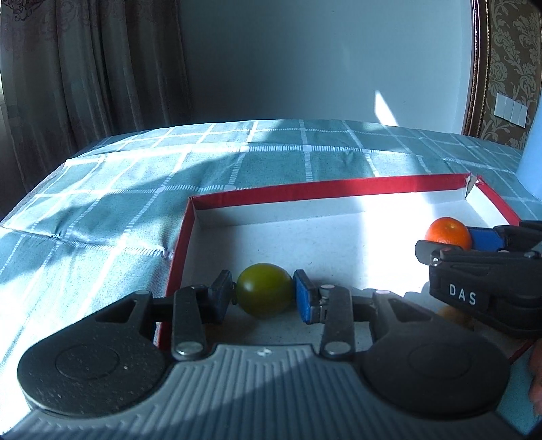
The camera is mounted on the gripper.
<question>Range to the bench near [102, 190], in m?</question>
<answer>0.307 m</answer>
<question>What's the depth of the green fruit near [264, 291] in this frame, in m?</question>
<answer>0.131 m</answer>
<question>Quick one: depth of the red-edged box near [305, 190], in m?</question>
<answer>0.221 m</answer>
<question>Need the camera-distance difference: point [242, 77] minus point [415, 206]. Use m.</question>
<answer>0.757 m</answer>
